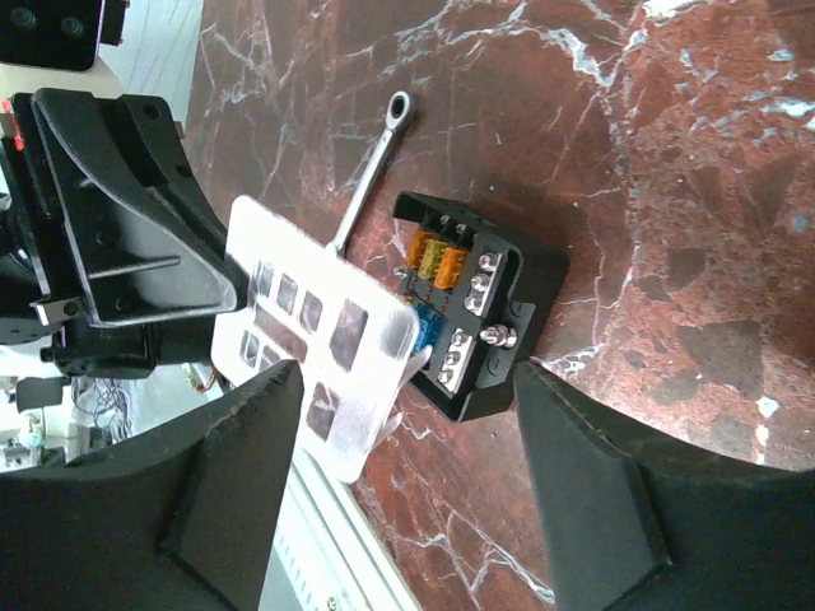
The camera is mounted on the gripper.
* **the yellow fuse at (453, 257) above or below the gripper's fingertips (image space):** above
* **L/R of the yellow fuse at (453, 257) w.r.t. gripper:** right
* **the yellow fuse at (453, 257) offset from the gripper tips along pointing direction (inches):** 3.1
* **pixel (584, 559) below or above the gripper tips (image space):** below
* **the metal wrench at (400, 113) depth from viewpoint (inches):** 11.8
